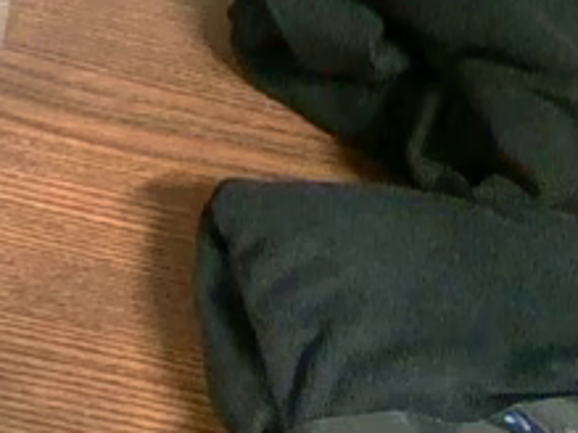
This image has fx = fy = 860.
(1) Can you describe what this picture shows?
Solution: It shows a close-up of dark, blackish fabric items, one folded fairly flat and one more crumpled, lying on a brown surface with a wood grain.
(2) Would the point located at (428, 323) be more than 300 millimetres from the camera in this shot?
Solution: No
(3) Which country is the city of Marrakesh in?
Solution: Marrakesh is in Morocco.
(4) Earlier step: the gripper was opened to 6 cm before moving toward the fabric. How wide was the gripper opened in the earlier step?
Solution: 6 cm
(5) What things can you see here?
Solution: I can see a smooth folded piece of dark fabric, a crumpled dark fabric bundle, a wood-grain surface, and a bit of grey with a blue-and-white mark at the bottom edge.
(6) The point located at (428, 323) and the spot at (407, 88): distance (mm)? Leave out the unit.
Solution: 76
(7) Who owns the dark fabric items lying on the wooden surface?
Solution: I can't tell from the photo who owns them.
